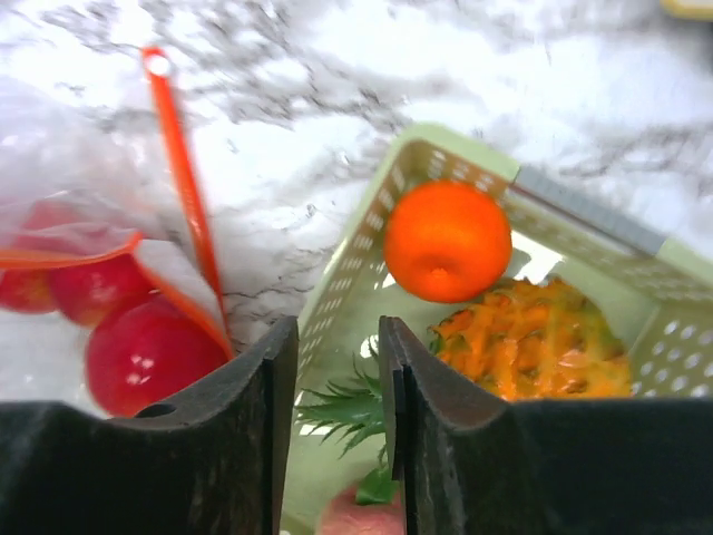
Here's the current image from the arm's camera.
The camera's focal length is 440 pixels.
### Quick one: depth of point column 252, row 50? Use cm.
Roughly 32.6 cm from the viewpoint.

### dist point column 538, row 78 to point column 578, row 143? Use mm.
Looks like 52 mm.

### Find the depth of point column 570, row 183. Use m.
It's roughly 0.298 m from the lens.

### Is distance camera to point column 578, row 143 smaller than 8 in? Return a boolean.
False

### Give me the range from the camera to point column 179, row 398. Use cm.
Depth: 8.1 cm.

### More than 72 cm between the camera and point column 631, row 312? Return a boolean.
False

